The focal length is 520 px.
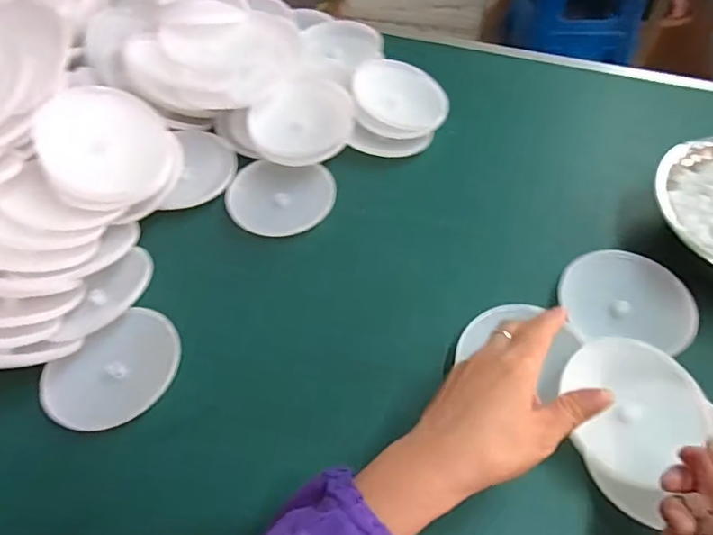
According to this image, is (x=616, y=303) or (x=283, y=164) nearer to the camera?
(x=616, y=303)

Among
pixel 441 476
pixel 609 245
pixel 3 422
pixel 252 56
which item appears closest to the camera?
pixel 441 476

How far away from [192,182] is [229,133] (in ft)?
0.278

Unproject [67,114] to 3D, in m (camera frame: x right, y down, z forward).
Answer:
(-0.268, -0.141, 0.483)

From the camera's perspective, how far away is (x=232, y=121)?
60.5cm

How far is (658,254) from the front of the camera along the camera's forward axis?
0.517 metres

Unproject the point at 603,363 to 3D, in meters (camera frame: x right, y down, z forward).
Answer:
(0.205, 0.080, 0.434)

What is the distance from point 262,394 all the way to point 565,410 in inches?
11.54

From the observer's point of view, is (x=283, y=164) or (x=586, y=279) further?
(x=283, y=164)

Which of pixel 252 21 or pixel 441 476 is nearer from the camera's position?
pixel 441 476

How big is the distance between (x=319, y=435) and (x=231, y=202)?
0.259 meters

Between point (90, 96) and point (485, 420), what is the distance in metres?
0.454

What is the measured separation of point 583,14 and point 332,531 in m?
1.946

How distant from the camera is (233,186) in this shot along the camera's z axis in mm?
567

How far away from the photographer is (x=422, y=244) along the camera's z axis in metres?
0.560

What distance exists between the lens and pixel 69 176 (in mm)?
480

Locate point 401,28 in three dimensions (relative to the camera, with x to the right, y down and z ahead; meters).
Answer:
(0.184, -0.969, 2.120)

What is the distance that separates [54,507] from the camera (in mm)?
414

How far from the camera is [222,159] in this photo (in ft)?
1.892

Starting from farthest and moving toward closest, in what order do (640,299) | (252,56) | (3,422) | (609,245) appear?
(252,56), (609,245), (640,299), (3,422)

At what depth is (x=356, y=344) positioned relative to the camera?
54.3cm

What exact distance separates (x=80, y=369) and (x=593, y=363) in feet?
1.440

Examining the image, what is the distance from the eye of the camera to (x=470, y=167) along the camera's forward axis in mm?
593
